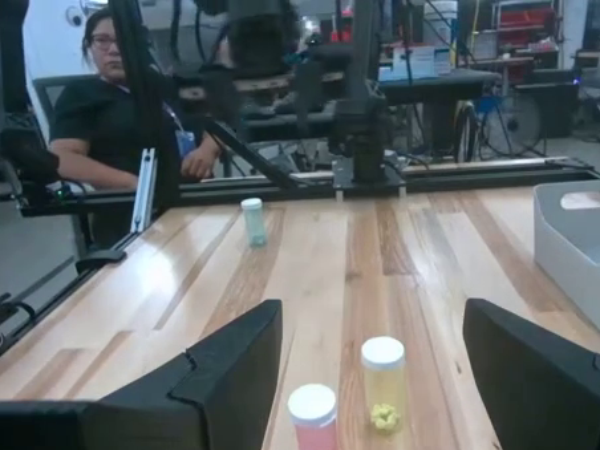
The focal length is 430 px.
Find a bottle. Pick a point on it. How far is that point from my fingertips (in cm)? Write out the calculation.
Where the fingertips would meet: pixel (374, 314), depth ≈ 10.9 cm
Bottle: pixel (312, 402), depth ≈ 23.5 cm
Forward = object depth − fingertip depth = 23.5 − 10.9 = 12.6 cm
Right of the fingertips ≈ -2.1 cm
Down from the fingertips ≈ 7.0 cm
Distance = √(forward² + right² + down²) = √(12.6² + (-2.1)² + 7.0²) = 14.6 cm
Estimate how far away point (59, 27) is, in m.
3.241
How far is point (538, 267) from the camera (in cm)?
47.0
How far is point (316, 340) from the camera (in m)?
0.385
